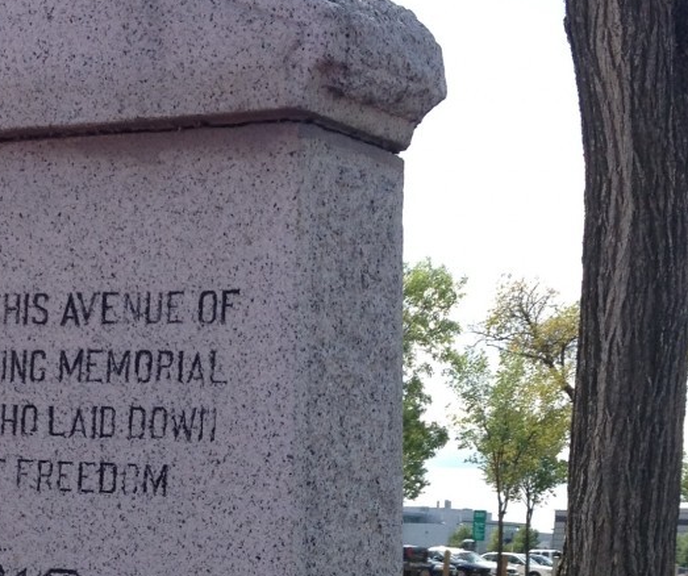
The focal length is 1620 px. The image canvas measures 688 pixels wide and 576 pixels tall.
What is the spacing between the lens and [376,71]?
3493 millimetres

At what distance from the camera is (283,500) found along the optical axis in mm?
3325

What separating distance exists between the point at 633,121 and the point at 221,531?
22.6 feet

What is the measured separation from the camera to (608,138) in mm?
9867

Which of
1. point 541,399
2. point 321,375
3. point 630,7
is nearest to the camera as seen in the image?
point 321,375

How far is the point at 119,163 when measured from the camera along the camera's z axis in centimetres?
361

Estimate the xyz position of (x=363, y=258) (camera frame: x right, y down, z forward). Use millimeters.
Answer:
(42, -64, 3589)

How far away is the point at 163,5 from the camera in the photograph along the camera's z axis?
3.54 metres

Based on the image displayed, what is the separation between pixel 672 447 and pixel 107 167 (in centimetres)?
695

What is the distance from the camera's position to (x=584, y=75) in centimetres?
998

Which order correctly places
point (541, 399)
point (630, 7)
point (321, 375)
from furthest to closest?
point (541, 399), point (630, 7), point (321, 375)

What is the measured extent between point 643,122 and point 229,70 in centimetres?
672

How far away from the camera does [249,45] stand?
3414 millimetres

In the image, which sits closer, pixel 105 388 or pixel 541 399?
pixel 105 388

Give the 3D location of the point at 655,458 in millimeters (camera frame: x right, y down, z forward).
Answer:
(1866, 1029, 9879)

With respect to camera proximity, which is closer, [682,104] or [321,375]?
[321,375]

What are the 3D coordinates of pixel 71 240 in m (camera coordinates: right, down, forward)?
(-0.62, -0.11, 3.65)

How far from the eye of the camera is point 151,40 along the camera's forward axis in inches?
139

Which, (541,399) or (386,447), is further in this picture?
(541,399)

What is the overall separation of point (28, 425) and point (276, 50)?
40.1 inches

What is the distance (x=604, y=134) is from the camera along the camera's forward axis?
9.89 metres

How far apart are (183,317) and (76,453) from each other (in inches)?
15.7

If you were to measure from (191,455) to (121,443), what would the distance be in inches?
7.3
